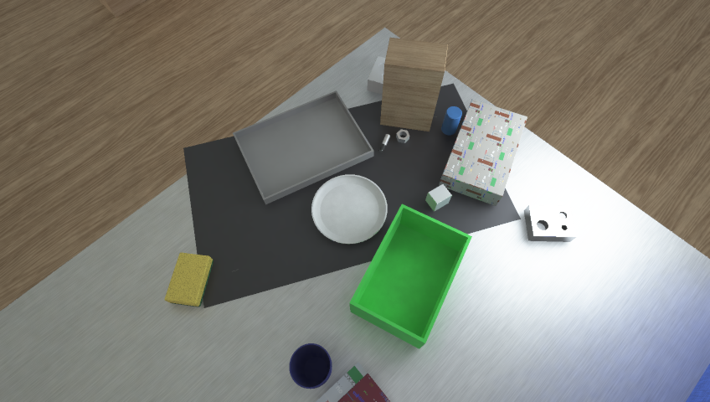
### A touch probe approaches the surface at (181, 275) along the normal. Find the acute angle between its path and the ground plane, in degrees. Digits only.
90

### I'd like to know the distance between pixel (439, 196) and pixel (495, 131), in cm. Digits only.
19.8

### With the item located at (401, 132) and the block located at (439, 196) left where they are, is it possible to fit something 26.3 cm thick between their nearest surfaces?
nope

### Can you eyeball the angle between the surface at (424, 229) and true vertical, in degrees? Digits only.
1

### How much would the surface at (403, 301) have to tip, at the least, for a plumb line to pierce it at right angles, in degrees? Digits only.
0

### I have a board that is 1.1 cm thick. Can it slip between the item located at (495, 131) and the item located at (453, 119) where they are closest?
nope

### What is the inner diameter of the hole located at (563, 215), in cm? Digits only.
1.7

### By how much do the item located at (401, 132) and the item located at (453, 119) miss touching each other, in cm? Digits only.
7.8

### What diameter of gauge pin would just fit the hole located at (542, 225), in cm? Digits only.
2.3

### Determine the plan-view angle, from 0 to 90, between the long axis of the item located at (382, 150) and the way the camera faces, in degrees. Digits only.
23

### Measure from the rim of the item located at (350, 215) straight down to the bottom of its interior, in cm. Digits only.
1.0

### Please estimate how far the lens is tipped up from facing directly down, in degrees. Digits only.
25

